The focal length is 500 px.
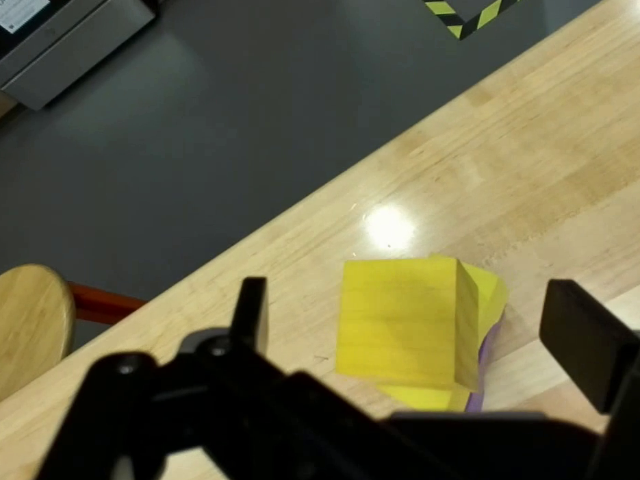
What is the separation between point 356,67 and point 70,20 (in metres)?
1.343

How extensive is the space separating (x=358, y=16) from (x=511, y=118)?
1.712m

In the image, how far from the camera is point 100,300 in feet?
3.502

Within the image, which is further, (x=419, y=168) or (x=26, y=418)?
(x=26, y=418)

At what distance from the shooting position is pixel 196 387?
0.108m

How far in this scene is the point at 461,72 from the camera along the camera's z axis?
1600 mm

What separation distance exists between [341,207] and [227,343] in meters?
0.288

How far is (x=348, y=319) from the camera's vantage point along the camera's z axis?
22.2cm

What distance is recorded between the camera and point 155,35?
244.3 centimetres

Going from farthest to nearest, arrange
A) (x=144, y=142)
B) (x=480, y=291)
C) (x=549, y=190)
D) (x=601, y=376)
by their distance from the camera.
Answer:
(x=144, y=142), (x=549, y=190), (x=480, y=291), (x=601, y=376)

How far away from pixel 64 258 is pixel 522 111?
2187mm

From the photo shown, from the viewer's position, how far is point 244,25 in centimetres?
217.9

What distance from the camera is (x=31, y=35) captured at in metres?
2.178

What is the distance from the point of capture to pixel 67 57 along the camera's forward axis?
7.658 feet

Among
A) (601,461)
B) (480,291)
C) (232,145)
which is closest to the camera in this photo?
(601,461)

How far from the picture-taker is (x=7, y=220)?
96.03 inches

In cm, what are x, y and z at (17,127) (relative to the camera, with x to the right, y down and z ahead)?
(-163.6, -60.8, 270.5)

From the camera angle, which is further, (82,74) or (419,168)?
(82,74)

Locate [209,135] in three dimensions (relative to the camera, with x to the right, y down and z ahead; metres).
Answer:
(-0.444, -0.419, 2.019)

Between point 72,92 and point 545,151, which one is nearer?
point 545,151

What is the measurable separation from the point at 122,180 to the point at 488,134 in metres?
2.054

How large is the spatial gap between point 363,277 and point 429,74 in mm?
1574

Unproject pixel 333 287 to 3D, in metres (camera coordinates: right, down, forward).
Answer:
(0.010, 0.036, 0.373)
